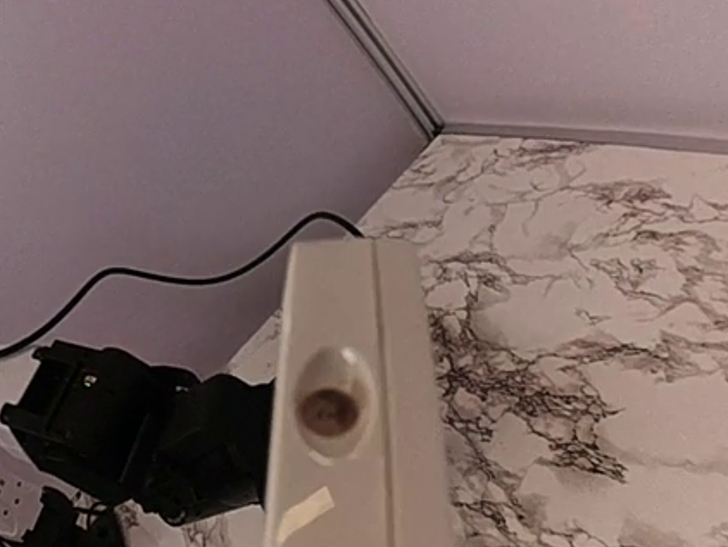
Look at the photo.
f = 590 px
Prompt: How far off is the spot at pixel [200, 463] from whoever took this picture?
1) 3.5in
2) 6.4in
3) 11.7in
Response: 3)

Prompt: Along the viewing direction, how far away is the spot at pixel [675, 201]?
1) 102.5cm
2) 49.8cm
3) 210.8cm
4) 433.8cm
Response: 2)

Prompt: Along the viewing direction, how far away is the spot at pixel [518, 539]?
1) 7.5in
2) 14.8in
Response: 2)

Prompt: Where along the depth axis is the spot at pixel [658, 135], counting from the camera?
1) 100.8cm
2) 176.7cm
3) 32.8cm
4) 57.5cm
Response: 4)

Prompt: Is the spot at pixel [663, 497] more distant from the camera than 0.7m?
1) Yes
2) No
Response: 2)

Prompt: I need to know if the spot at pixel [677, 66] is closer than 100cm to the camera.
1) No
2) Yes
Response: 2)

